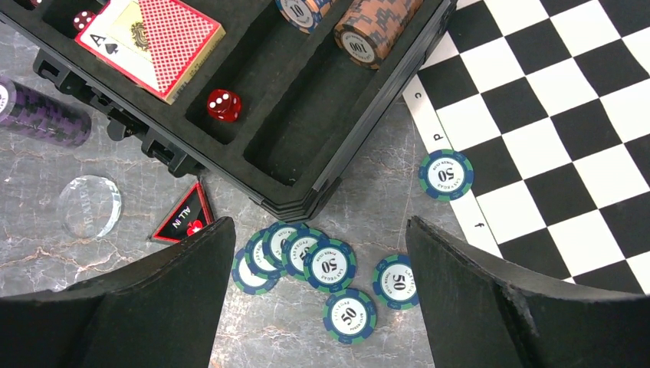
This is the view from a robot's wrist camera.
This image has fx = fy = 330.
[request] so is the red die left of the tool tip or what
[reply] yep
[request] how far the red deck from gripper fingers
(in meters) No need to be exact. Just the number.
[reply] 0.18
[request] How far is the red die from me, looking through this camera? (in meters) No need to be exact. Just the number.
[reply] 0.23
